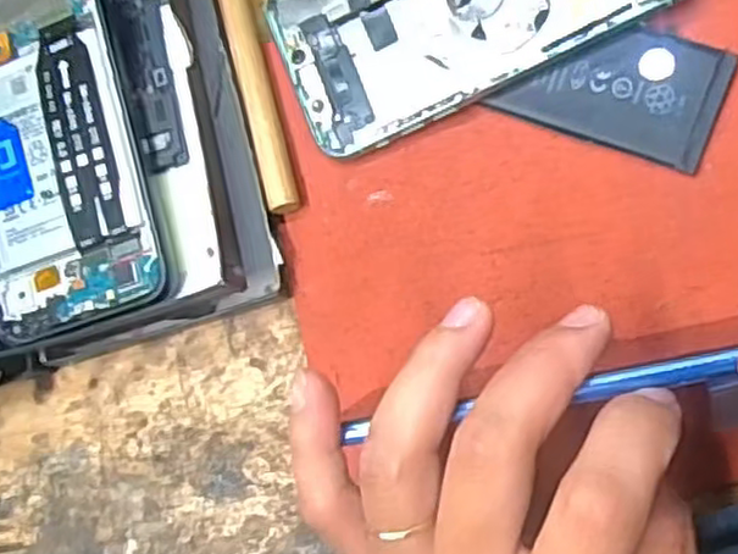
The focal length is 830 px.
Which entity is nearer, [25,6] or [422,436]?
[422,436]

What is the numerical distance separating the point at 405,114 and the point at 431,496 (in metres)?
0.152

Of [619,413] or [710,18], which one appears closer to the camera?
[619,413]

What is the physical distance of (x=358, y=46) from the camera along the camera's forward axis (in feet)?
1.050

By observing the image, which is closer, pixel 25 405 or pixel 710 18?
pixel 710 18

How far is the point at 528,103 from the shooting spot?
0.991ft

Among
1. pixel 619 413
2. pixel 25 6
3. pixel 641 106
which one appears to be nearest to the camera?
pixel 619 413

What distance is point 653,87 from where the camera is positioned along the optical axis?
0.949ft

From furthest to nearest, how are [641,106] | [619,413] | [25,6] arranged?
[25,6], [641,106], [619,413]

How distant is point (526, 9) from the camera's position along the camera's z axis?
0.301m

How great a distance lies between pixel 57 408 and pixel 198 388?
0.194 ft

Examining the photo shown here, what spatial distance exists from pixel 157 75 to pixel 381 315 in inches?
4.74

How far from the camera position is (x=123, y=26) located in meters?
0.314

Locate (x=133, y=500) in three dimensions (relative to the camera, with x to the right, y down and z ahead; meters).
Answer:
(-0.090, 0.087, 0.326)

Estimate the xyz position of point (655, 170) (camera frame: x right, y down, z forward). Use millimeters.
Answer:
(103, -38, 290)

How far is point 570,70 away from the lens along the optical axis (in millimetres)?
298

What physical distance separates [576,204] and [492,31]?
7.1 centimetres

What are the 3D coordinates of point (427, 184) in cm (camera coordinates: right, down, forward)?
(2.3, -3.4, 31.1)

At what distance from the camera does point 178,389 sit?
1.081 ft

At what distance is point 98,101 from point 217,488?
149 mm

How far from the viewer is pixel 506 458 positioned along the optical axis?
0.647 ft

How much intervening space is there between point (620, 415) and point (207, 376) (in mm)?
182

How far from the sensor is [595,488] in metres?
0.180
